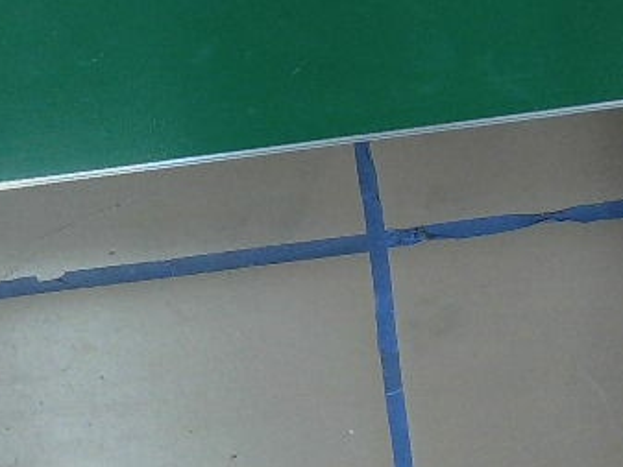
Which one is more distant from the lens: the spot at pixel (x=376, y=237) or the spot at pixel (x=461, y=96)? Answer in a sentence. The spot at pixel (x=376, y=237) is further.
